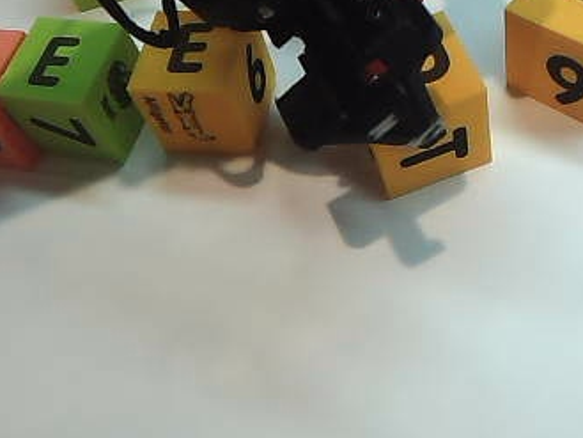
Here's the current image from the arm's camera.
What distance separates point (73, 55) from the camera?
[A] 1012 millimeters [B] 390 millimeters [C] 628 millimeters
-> [B]
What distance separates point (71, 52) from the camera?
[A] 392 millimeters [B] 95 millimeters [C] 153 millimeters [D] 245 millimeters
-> [A]
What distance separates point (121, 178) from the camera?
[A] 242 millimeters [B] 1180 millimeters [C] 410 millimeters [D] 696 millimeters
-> [C]
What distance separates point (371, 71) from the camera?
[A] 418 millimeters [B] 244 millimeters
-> [B]
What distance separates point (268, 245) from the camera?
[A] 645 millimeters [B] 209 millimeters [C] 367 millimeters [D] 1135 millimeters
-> [C]
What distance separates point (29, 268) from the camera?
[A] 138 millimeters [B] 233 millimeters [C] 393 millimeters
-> [C]
